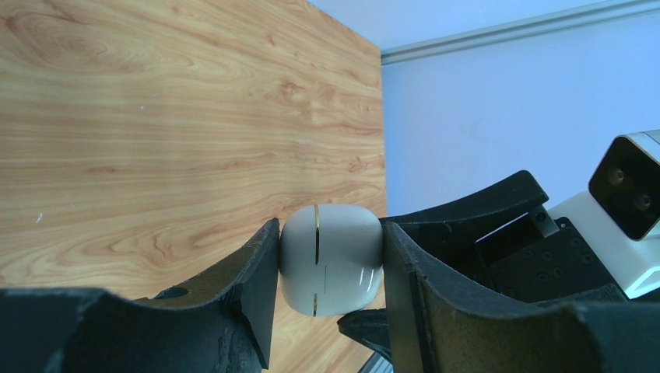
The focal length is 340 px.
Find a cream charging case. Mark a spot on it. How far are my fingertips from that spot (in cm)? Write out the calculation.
Where the fingertips would meet: pixel (332, 229), depth ≈ 14.9 cm
Cream charging case: pixel (331, 241), depth ≈ 13.0 cm
Forward = object depth − fingertip depth = 13.0 − 14.9 = -1.9 cm
Right of the fingertips ≈ 0.0 cm
Down from the fingertips ≈ 0.2 cm
Total distance = √(forward² + right² + down²) = √((-1.9)² + 0.0² + 0.2²) = 1.9 cm
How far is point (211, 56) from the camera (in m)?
0.385
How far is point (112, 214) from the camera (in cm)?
29.5
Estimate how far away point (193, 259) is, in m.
0.365
